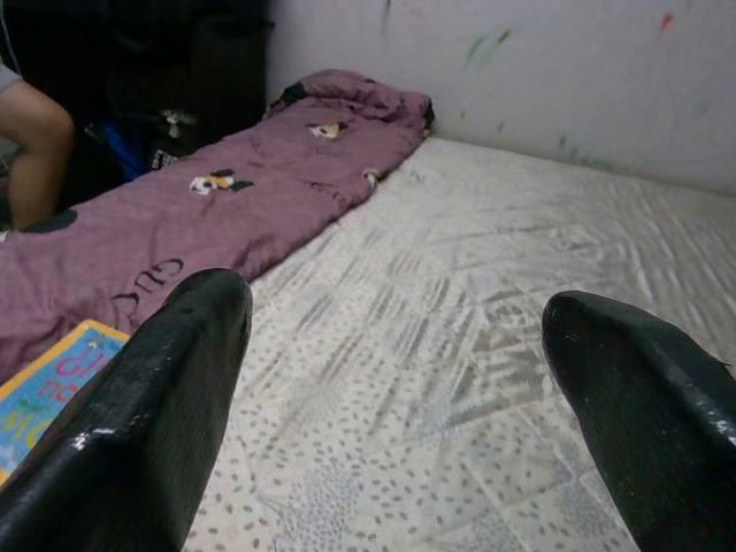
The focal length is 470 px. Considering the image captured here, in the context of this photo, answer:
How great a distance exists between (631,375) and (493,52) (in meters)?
1.457

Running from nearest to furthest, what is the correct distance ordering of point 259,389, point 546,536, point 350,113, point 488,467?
point 546,536 → point 488,467 → point 259,389 → point 350,113

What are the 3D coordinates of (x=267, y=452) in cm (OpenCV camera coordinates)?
(-10.5, 17.7, 46.7)

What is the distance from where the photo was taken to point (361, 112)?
1423mm

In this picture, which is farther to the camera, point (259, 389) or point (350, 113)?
point (350, 113)

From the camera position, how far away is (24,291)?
0.581 m

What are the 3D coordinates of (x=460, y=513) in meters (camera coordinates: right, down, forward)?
(0.082, 0.219, 0.430)

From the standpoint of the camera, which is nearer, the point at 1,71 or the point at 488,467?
the point at 488,467

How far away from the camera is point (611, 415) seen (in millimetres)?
79

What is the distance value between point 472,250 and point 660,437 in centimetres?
81.3

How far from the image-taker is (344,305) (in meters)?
0.685

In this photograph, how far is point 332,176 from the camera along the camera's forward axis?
40.65 inches

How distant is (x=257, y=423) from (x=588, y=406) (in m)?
0.458

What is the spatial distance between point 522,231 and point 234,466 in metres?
0.721

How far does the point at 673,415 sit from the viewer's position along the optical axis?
0.207 feet

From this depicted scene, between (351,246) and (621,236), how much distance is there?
58.7 cm

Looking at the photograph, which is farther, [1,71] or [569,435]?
[1,71]

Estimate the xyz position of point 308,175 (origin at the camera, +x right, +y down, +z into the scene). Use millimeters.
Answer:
(-140, -223, 1027)

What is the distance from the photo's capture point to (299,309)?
26.20 inches

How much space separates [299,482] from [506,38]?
1307 mm

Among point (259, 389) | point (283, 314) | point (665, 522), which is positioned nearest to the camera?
point (665, 522)

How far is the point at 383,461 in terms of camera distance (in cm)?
47.0

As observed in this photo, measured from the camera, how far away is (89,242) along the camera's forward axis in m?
0.727
